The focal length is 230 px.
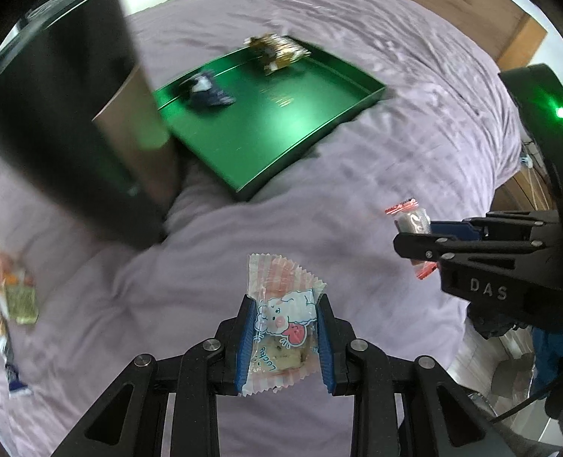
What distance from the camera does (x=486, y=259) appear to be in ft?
0.249

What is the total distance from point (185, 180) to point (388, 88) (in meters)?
0.347

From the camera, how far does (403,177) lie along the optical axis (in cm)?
24.6

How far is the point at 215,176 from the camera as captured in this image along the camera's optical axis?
0.223 meters

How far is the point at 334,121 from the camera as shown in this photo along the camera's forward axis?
255 millimetres

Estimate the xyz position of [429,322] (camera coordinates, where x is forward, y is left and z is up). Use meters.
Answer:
(0.187, -0.150, -0.093)

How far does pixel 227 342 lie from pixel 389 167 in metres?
0.255

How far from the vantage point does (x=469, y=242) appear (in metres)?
0.093

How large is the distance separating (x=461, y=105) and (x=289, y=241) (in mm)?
500

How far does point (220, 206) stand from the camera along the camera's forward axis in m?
0.219

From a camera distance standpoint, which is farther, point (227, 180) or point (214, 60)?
point (214, 60)

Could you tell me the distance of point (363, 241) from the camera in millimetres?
209

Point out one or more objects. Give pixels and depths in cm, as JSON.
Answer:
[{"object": "bar", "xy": [410, 217], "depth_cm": 15.5}, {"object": "green tray", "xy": [282, 112], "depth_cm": 28.3}, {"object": "dark blue packet", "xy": [207, 91], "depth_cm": 25.8}, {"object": "bedspread", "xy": [395, 138], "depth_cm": 27.0}, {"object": "cartoon sheep", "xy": [282, 319], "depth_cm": 10.4}, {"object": "gold-brown packet", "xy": [278, 52], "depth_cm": 28.5}]

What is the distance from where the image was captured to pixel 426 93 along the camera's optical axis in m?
0.325

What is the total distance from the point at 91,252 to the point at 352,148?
0.314 m

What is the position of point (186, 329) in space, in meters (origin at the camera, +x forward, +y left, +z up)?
(0.169, 0.079, -0.082)

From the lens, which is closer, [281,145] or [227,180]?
[227,180]

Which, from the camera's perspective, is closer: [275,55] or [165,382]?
[165,382]
